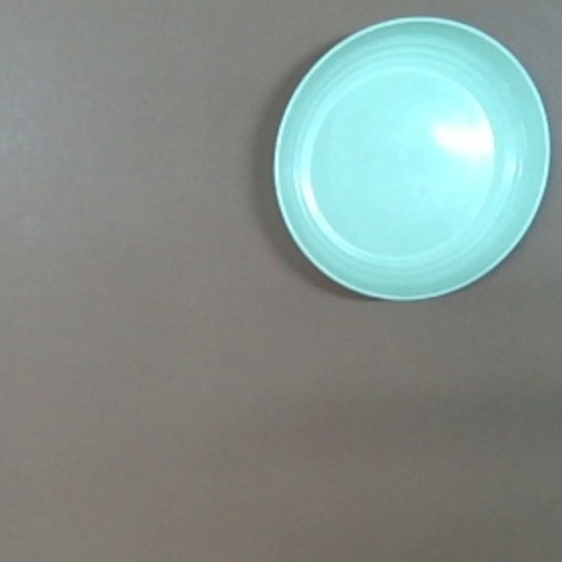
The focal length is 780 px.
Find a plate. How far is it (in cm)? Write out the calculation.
Position in the image: (415, 130)
Edges: (412, 18), (412, 297)
Span in pixels = 297 - 18 = 279 px
Real span ≈ 19.8 cm
Distance = focal length · real span / span in pixels = 780 · 19.8 / 279 = 55.4 cm
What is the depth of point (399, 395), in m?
0.623
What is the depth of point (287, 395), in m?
0.626
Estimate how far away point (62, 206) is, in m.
0.596
